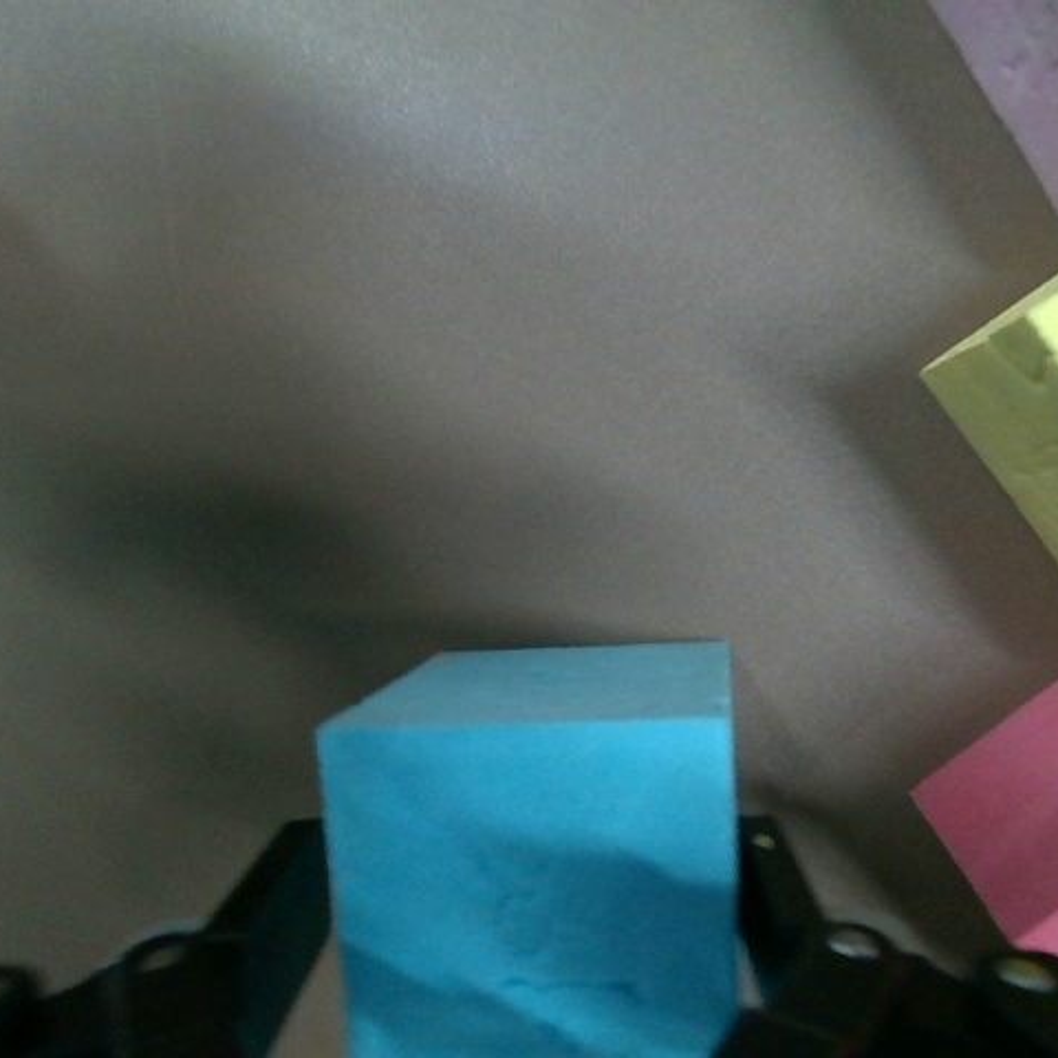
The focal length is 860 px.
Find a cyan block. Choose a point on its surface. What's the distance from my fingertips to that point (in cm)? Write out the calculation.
Where the fingertips would meet: at (533, 843), depth ≈ 16.4 cm
Cyan block: at (532, 803), depth ≈ 12.0 cm
Ahead = object depth - fingertip depth = 12.0 - 16.4 = -4.4 cm
Right of the fingertips ≈ 0.3 cm
Down from the fingertips ≈ -2.2 cm
Straight-line distance = sqrt(ahead^2 + right^2 + down^2) = sqrt((-4.4)^2 + 0.3^2 + (-2.2)^2) = 4.9 cm
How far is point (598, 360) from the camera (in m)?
0.17
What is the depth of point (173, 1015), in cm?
9.5
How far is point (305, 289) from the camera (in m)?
0.18
